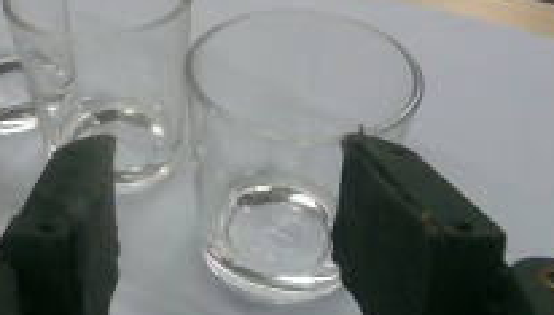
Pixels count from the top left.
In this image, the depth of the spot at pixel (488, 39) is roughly 381 mm.
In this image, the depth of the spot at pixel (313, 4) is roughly 398 mm.
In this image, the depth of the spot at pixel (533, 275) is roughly 72 mm.
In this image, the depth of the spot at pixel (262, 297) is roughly 219 mm.
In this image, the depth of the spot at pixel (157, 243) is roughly 236 mm.
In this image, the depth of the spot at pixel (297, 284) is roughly 213 mm.
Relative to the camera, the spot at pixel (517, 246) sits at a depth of 257 mm.
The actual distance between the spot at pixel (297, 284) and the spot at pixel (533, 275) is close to 146 mm.
